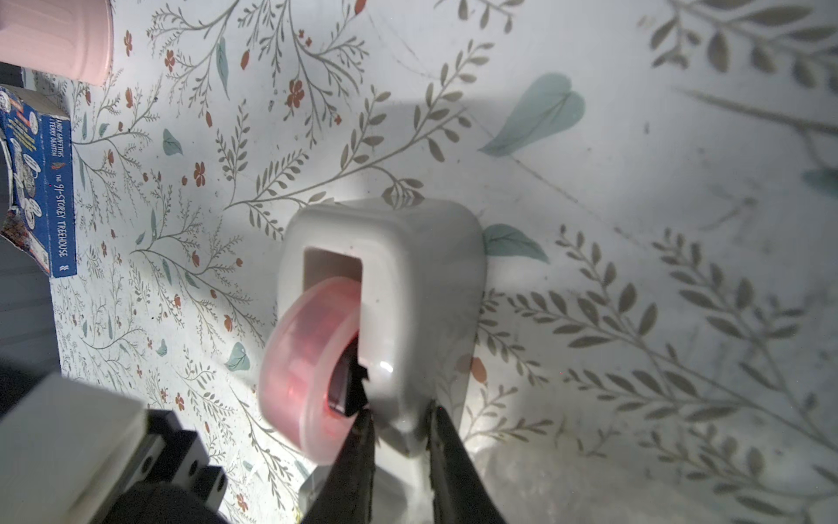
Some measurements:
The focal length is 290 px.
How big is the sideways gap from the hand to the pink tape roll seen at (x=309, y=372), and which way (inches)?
Roughly 1.0 in left.

